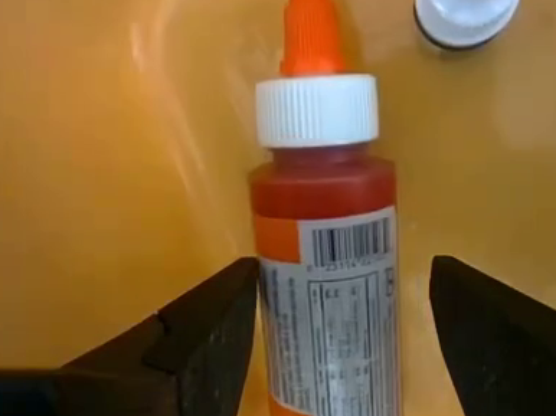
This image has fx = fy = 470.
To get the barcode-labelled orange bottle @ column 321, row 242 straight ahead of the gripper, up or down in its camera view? up
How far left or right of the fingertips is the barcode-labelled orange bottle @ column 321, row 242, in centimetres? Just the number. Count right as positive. -0.7
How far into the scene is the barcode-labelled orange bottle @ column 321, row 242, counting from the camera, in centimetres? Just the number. 9.7
